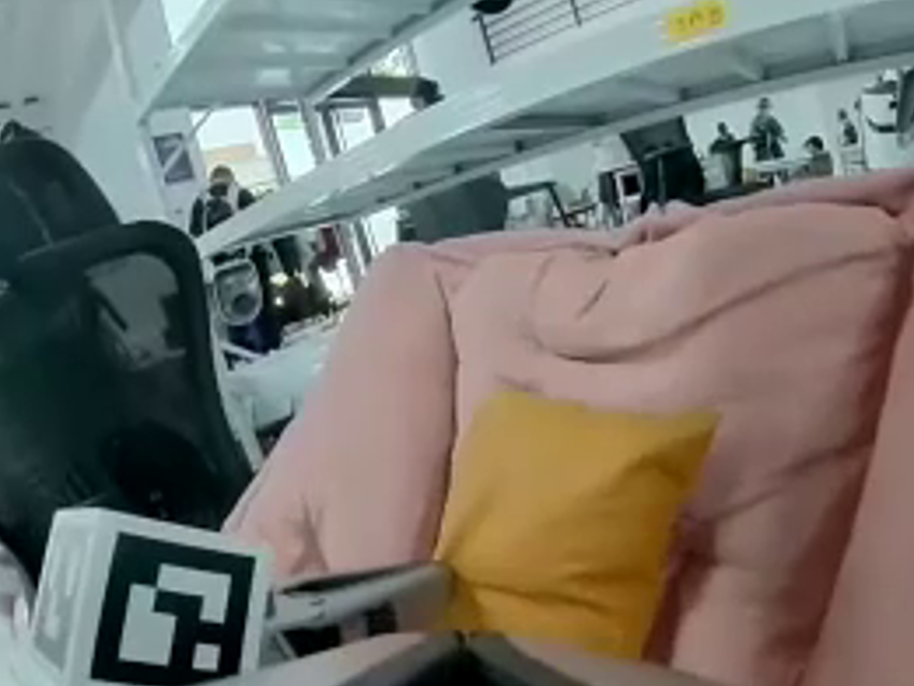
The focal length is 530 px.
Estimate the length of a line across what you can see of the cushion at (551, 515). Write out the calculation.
Physical size ~ 12.9 cm
Opposite edges: (449, 497), (670, 536)
Size in pixels = sqrt((670 - 449)**2 + (536 - 497)**2) = 224 px
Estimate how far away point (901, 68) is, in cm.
70.3
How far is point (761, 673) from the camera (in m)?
0.255
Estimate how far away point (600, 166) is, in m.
4.603
